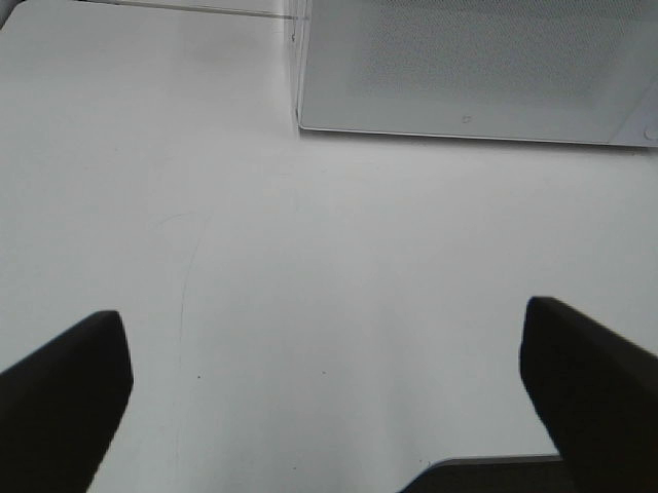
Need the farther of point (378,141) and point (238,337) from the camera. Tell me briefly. Looks like point (378,141).
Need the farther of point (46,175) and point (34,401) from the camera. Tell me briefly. Looks like point (46,175).
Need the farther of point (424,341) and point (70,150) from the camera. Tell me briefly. Looks like point (70,150).
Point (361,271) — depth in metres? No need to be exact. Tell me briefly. Somewhere near 0.44 metres.
